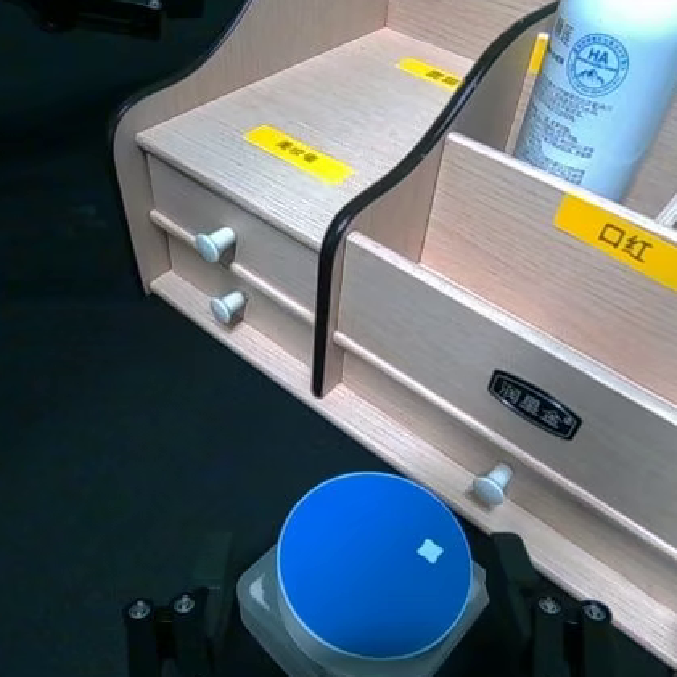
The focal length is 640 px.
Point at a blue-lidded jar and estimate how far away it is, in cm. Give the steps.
Position in the image: (373, 565)
Edge pixels: (282, 526), (449, 653)
Span in the image = sqrt((449 - 282)**2 + (653 - 526)**2) = 210 px
Real span ~ 5.5 cm
Depth = focal length * real span / span in the image = 640 * 5.5 / 210 = 16.8 cm
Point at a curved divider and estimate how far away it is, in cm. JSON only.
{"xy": [341, 272], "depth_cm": 22.1}
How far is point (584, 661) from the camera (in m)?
0.125
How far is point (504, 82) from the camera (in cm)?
24.5
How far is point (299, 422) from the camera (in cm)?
26.6
